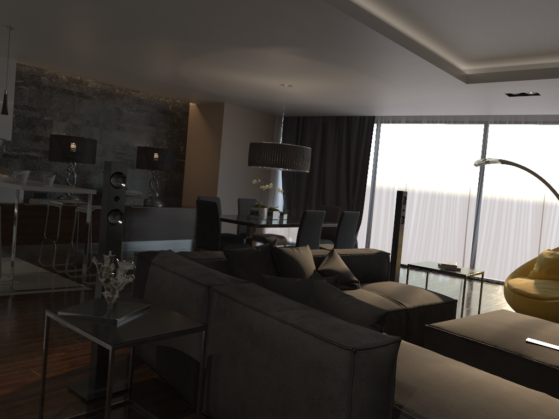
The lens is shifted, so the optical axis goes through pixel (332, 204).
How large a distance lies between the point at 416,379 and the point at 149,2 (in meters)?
3.24

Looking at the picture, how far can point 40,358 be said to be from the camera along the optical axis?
3.03 meters

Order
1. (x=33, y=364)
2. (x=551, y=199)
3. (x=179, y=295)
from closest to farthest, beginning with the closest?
(x=179, y=295) → (x=33, y=364) → (x=551, y=199)

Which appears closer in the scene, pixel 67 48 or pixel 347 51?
pixel 347 51

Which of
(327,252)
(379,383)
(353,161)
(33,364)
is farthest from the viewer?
(353,161)

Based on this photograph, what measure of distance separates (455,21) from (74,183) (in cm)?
567

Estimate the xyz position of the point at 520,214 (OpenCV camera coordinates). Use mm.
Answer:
(2817, 149, 7189)

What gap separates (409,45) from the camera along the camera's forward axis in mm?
4228

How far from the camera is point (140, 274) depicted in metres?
3.11

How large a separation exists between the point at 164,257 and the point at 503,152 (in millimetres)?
5744

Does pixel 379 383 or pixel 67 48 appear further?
pixel 67 48

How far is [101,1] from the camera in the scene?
3682 mm

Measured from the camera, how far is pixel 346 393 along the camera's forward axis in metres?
1.71

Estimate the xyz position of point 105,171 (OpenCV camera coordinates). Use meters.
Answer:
(-1.23, -0.18, 2.61)

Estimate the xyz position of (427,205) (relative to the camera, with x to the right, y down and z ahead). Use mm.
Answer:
(1573, 20, 7963)

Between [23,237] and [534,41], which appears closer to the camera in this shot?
[534,41]

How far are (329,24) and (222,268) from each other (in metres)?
2.03

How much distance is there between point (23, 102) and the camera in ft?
21.6

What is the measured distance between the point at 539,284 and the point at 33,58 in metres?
6.50

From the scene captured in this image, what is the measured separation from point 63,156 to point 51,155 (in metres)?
0.19

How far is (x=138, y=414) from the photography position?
2.43 metres

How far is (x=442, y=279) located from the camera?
24.1ft

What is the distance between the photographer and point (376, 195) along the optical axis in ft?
27.9
